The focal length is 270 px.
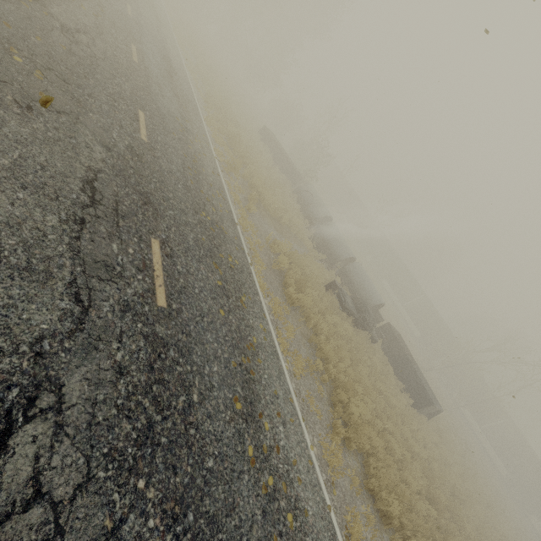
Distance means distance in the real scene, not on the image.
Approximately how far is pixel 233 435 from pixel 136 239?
374cm

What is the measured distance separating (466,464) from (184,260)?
85.2 feet

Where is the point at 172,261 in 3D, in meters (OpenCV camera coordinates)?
(-1.95, -0.18, 5.40)

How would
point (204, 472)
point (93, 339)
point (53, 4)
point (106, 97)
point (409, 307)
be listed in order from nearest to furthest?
point (93, 339) < point (204, 472) < point (106, 97) < point (53, 4) < point (409, 307)

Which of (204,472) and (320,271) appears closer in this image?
(204,472)

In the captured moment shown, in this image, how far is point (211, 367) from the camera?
4.73 m

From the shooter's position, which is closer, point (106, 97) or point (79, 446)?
point (79, 446)

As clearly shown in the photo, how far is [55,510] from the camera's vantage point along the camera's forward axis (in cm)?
236

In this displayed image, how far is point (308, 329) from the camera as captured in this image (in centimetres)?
1017

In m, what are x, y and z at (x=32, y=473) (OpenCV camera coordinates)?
(-2.08, 1.78, 2.37)

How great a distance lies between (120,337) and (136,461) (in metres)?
1.49

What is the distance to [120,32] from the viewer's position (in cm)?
998

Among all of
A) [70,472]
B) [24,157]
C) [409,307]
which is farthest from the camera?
[409,307]

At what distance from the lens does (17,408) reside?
2512 millimetres

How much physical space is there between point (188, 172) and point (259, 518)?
8.22 m

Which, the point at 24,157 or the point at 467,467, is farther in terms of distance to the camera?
the point at 467,467

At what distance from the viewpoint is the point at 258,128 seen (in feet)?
86.6

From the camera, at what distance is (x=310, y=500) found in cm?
506

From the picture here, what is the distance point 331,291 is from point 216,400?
461 inches

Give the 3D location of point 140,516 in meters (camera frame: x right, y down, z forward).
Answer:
(-1.34, 2.55, 2.80)

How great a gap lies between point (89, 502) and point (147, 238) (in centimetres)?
387

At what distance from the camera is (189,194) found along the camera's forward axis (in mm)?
7559

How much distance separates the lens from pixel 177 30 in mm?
20844
